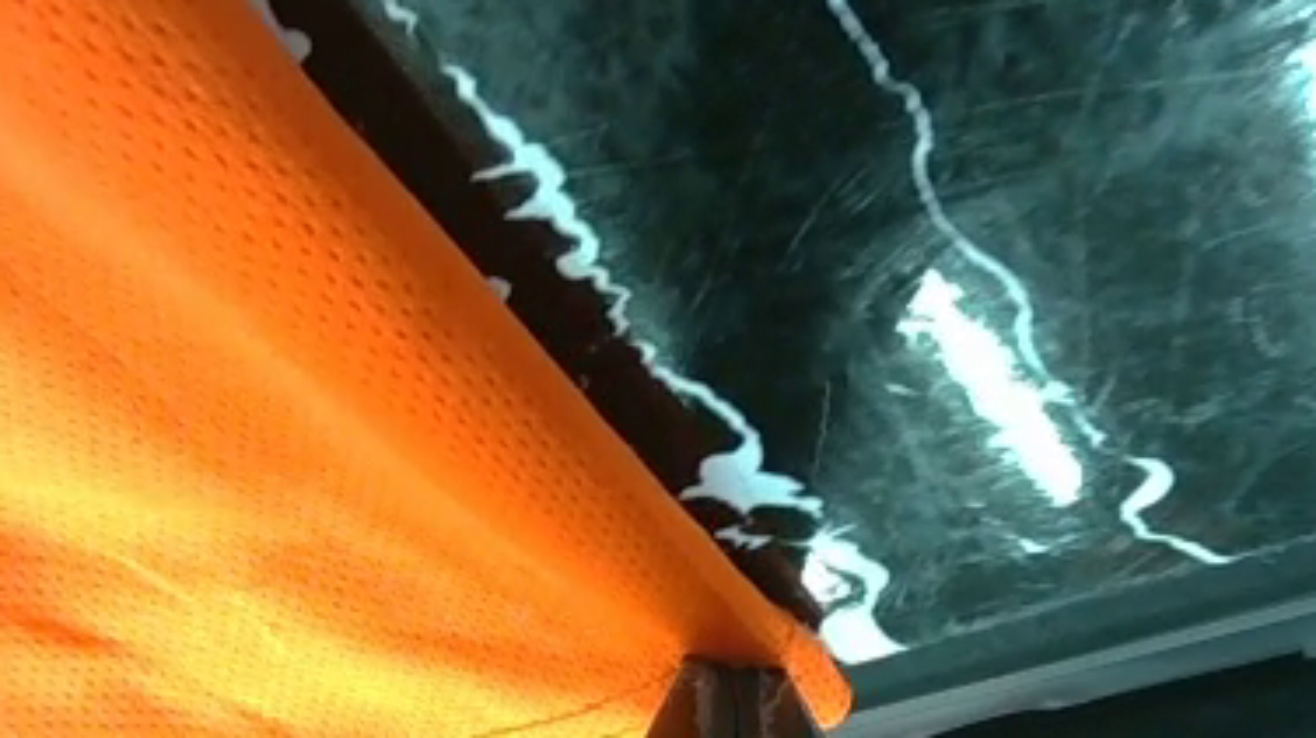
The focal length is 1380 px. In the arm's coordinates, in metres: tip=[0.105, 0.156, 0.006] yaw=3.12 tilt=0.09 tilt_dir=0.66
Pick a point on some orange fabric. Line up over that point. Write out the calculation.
Orange fabric: at (120, 533)
Where the gripper would land: (738, 671)
Error right in the image: about -0.058 m
Error up in the image: about 0.029 m
Image right, in the arm's axes = (cos(yaw), sin(yaw)) = (cos(3.12), sin(3.12)) = (-1.000, 0.022)
Image up, in the arm's axes = (-sin(yaw), cos(yaw)) = (-0.022, -1.000)
Move = error right * image right + error up * image up = -0.058 * (-1.000, 0.022) + 0.029 * (-0.022, -1.000) = (0.057, -0.030) m
Goal = tip + move = (0.105, 0.156) + (0.057, -0.030) = (0.162, 0.126) m
Distance to move = sqrt(0.057^2 + (-0.030)^2) = 0.064 m
Lined up to begin with (within 0.02 m)? 0.064 >= 0.02, so no
